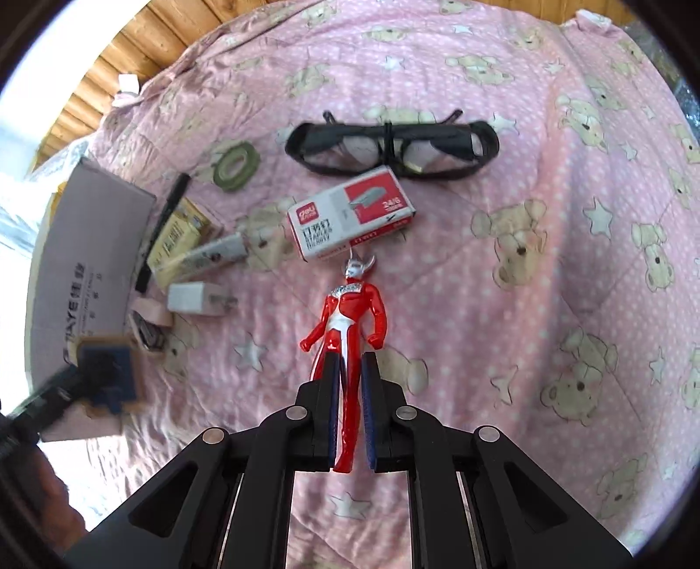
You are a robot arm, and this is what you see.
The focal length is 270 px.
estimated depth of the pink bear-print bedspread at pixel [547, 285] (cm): 10.9
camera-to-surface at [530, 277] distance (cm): 13.2
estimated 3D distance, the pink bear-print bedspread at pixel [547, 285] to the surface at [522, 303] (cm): 2.6
